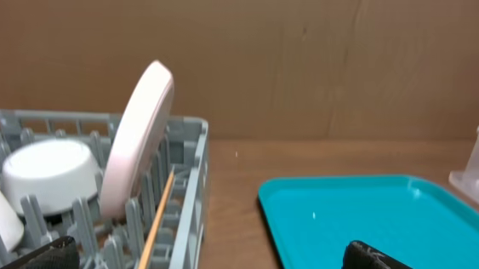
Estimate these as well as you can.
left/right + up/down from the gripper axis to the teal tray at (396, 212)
Right 273 mm and down 186 mm.
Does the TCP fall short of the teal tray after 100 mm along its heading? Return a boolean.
True
